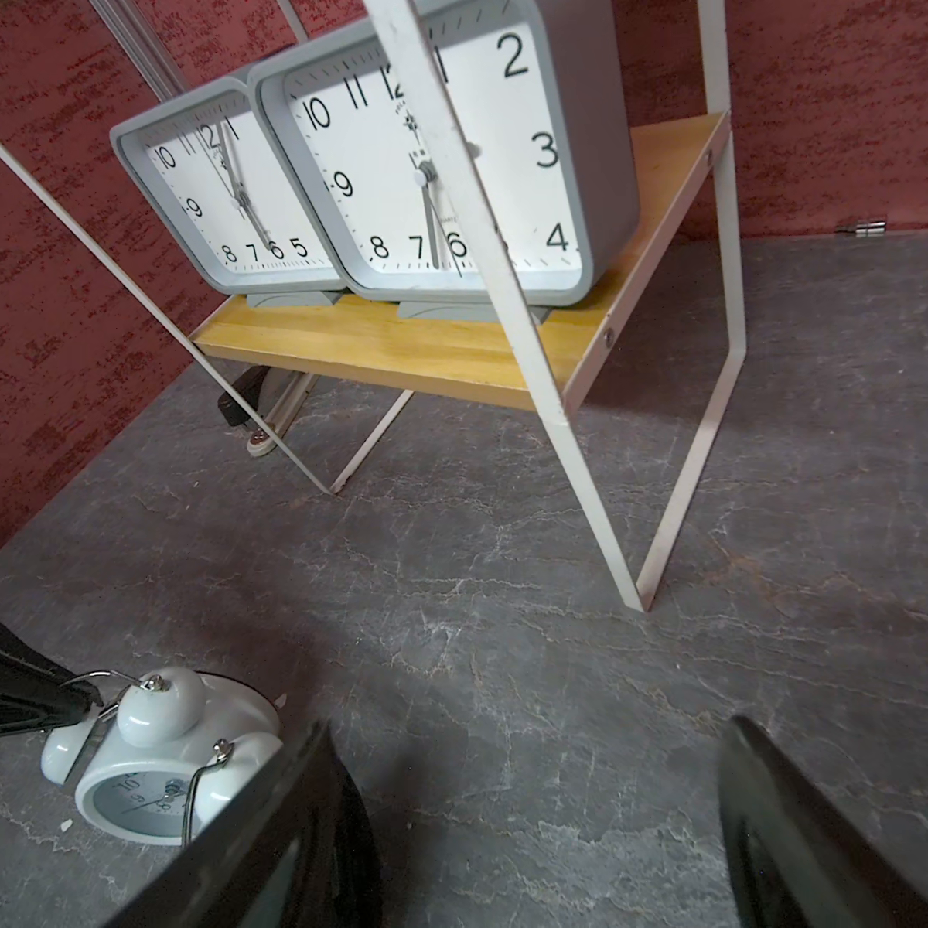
Which side of the grey rectangular alarm clock at pixel (370, 162), right or left from the camera's view, is nearer to the grey casing at pixel (576, 98) for a hand to reach in?
=> Right
If the grey rectangular alarm clock at pixel (370, 162) had been mistakenly moved to exactly where the grey casing at pixel (576, 98) is, which way would it need to go back in the image, right or left?
=> Left
